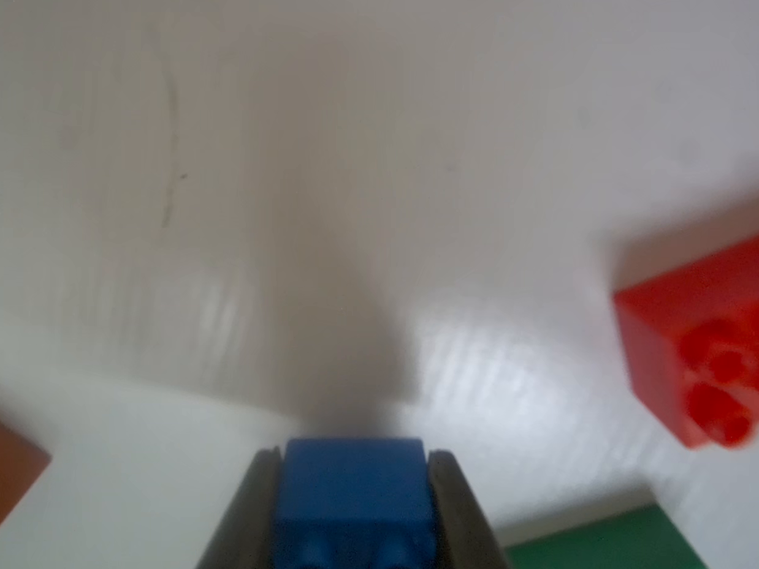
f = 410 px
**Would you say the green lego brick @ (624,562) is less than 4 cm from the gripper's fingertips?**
nope

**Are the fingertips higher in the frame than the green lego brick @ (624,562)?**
yep

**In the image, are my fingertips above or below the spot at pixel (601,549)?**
above

